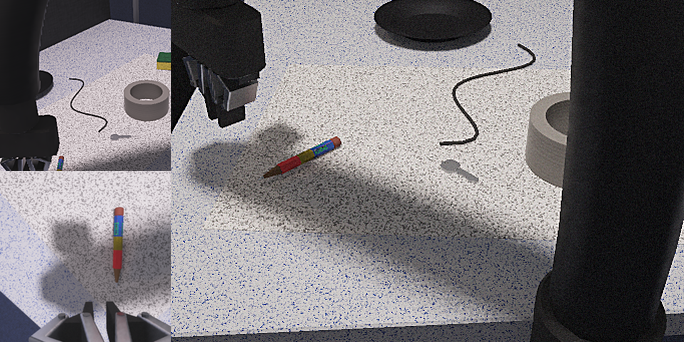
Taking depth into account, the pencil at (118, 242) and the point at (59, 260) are eight centimetres apart.
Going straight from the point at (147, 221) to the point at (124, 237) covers three centimetres.
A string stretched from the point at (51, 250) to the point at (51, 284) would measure four centimetres.
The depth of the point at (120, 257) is seventeen centimetres.
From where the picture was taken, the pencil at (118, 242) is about seventeen centimetres away.
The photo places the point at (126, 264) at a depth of eighteen centimetres.
